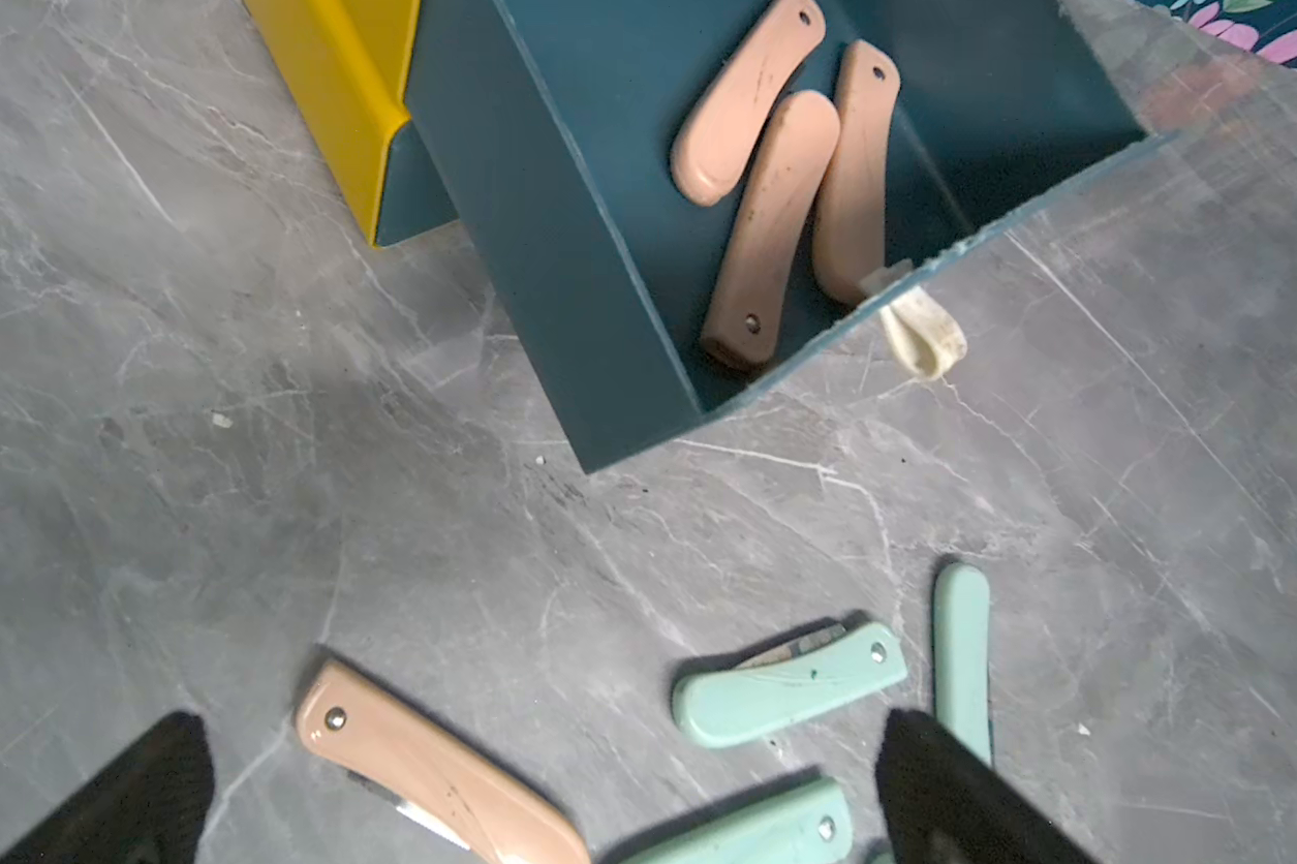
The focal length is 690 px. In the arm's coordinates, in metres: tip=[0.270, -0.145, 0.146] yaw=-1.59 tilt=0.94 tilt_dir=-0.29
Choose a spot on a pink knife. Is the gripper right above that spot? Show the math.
Pink knife: at (449, 785)
Where the gripper would land: (411, 717)
Offset right in the image: about 0.013 m
Offset up in the image: about -0.018 m
Image right, in the arm's axes = (cos(yaw), sin(yaw)) = (cos(-1.59), sin(-1.59)) = (-0.019, -1.000)
Image up, in the arm's axes = (-sin(yaw), cos(yaw)) = (1.000, -0.019)
Move = offset right * image right + offset up * image up = 0.013 * (-0.019, -1.000) + (-0.018) * (1.000, -0.019) = (-0.018, -0.013) m
New position = tip + move = (0.270, -0.145) + (-0.018, -0.013) = (0.252, -0.158) m
Length of the move = sqrt((-0.018)^2 + (-0.013)^2) = 0.022 m
Lined up (within 0.02 m)? 0.022 >= 0.02, so no
